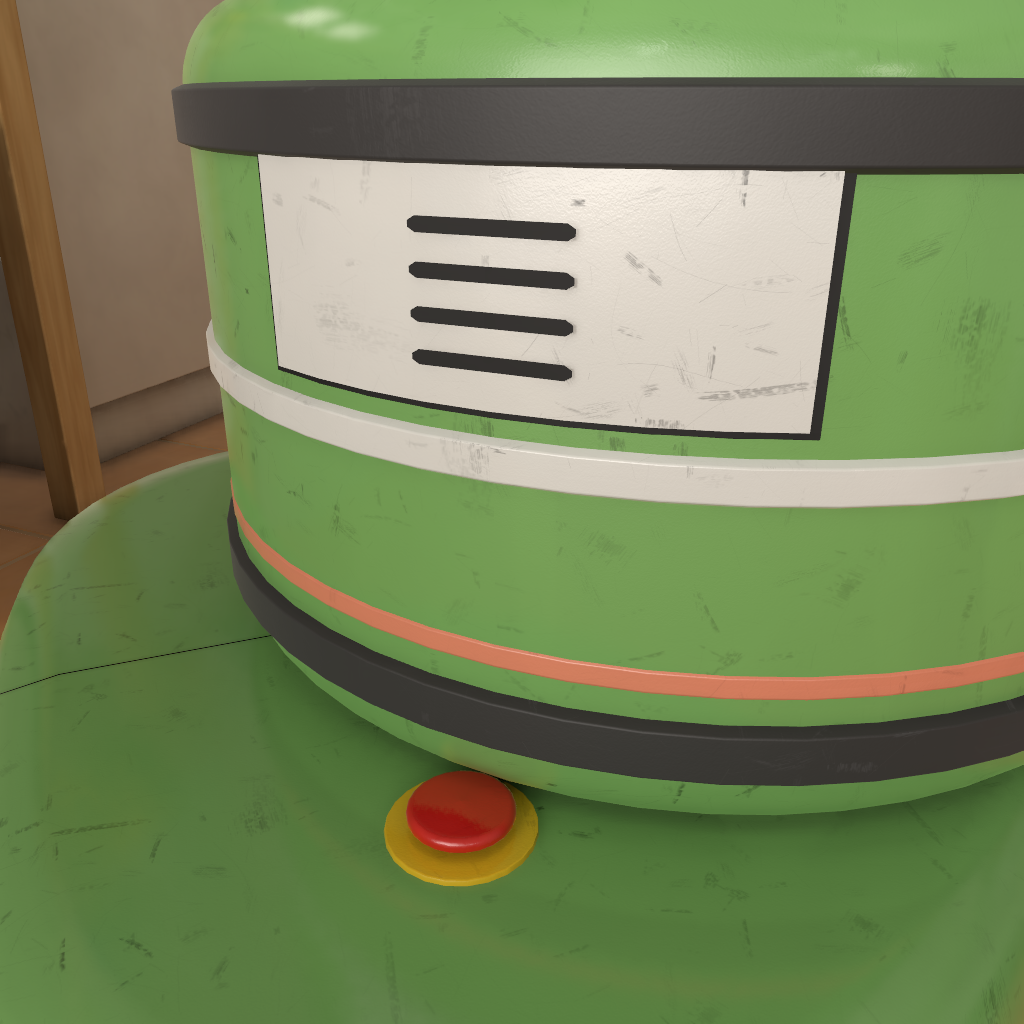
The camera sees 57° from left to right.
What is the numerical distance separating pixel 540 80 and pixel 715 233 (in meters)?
0.051

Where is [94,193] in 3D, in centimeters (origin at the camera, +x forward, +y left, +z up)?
(120.6, 53.1, 40.5)

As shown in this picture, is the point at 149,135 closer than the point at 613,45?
No

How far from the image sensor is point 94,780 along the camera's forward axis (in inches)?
12.37

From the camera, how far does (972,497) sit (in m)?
0.238

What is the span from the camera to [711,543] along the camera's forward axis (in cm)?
24.3

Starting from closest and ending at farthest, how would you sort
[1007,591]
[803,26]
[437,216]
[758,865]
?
[803,26]
[437,216]
[1007,591]
[758,865]

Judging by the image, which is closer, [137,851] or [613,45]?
[613,45]

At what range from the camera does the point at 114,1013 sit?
9.26 inches

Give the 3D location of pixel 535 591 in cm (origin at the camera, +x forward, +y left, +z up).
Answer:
(26.0, -0.6, -2.2)

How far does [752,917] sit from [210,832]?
0.534 ft

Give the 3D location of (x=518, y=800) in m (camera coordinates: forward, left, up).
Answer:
(0.303, -0.002, -0.092)

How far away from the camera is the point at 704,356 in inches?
8.74

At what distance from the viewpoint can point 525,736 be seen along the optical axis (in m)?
0.276

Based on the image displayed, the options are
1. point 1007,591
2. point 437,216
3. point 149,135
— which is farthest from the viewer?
point 149,135

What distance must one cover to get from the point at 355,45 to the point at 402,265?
0.172 feet

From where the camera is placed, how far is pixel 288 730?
0.339 metres

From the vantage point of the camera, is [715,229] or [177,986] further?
[177,986]

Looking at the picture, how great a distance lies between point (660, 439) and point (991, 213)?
0.088 m

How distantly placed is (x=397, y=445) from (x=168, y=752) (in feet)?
0.492

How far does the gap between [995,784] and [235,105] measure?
31.5 cm

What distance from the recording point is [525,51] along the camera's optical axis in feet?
0.686

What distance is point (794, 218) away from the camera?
8.19 inches
